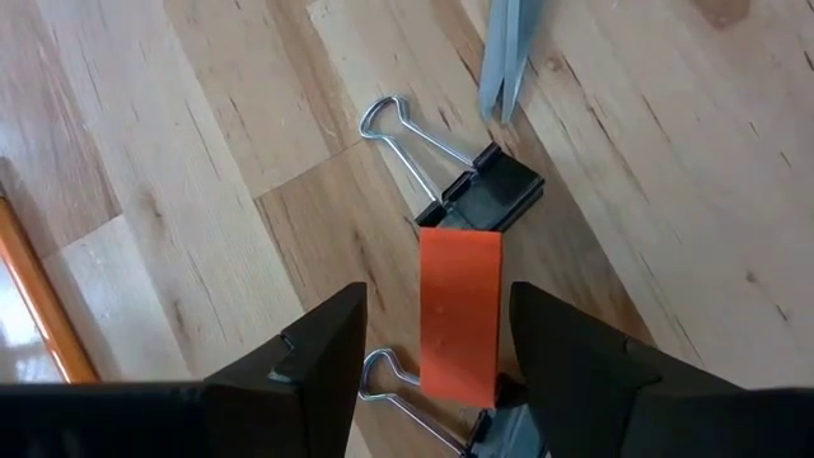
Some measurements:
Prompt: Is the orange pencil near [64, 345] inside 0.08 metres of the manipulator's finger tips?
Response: no

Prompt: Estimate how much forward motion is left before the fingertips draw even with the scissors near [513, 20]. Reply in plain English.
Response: The scissors near [513, 20]: 0.042 metres.

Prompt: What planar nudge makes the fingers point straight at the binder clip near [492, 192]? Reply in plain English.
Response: 0.013 metres to the right and 0.026 metres up to line up with the binder clip near [492, 192].

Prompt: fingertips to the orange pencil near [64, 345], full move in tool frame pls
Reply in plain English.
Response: The TCP reaches the orange pencil near [64, 345] after a tool-frame translation of 0.127 metres to the left, 0.027 metres down and 0.019 metres forward.

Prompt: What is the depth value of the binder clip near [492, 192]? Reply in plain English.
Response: It's roughly 0.115 metres from the lens.

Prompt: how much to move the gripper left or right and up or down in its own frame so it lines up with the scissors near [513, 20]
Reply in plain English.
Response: In the tool frame, pointing the fingers straight at the scissors near [513, 20] calls for a shift of 0.021 metres to the right and 0.073 metres up.

